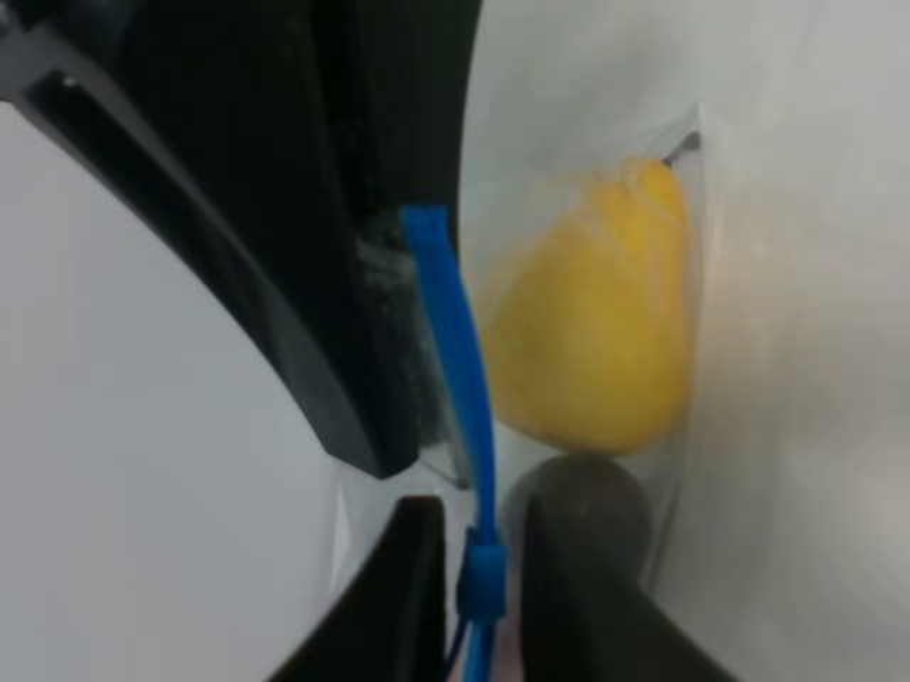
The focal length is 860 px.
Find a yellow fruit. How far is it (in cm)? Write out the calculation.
Position in the image: (596, 343)
Opposite edges: (584, 193), (587, 448)
Size in pixels = √((587 - 584)² + (448 - 193)²) = 255 px
Physical size ≈ 6.7 cm
Depth = focal length × physical size / size in pixels = 860 × 6.7 / 255 = 22.6 cm
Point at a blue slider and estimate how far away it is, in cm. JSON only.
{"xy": [481, 578], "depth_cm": 11.9}
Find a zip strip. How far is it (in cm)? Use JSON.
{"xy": [458, 357], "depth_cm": 11.2}
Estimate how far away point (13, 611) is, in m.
0.395
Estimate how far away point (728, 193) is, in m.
0.253
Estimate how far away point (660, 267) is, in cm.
21.4
